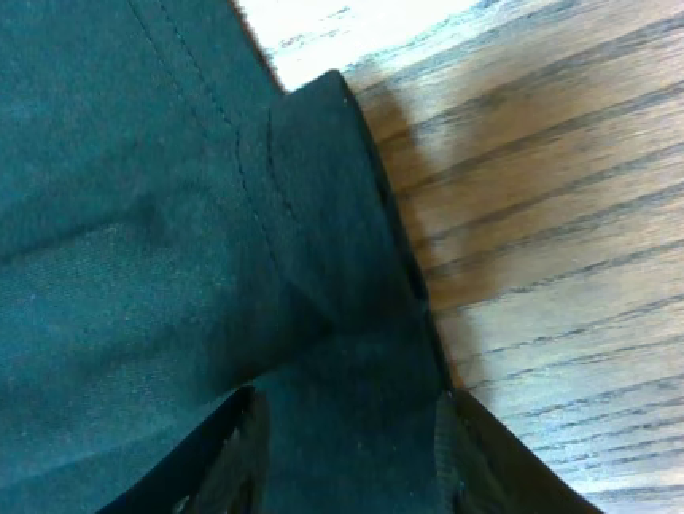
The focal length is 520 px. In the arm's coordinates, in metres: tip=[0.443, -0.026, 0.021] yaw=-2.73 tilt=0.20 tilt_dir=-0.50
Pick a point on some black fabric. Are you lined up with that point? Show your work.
Black fabric: pixel (53, 182)
Where the gripper would land: (363, 350)
Gap right in the image ≈ -0.073 m
Gap up in the image ≈ 0.037 m
Image right, in the arm's axes = (cos(yaw), sin(yaw)) = (cos(-2.73), sin(-2.73)) = (-0.916, -0.400)
Image up, in the arm's axes = (-sin(yaw), cos(yaw)) = (0.400, -0.916)
Move = gap right × image right + gap up × image up = -0.073 × (-0.916, -0.400) + 0.037 × (0.400, -0.916) = (0.082, -0.005) m
Goal = tip + move = (0.443, -0.026) + (0.082, -0.005) = (0.525, -0.031) m
Length of the move = √(0.082² + (-0.005)²) = 0.082 m
Lined up (within 0.02 m)? 0.082 ≥ 0.02, so no
